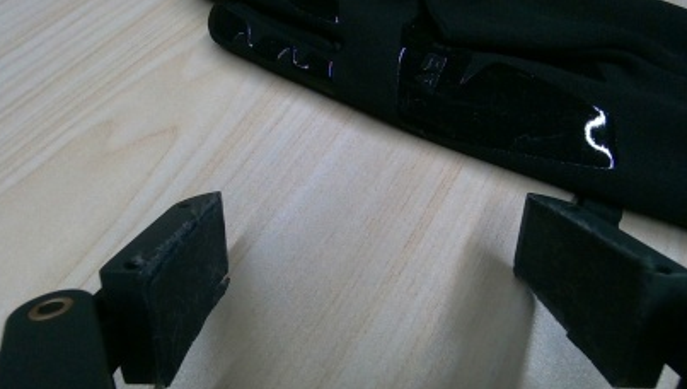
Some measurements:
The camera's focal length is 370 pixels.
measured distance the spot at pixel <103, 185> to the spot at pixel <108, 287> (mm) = 71
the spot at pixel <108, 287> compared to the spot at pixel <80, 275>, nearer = spot at pixel <108, 287>
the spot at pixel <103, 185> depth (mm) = 116
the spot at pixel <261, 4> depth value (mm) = 142
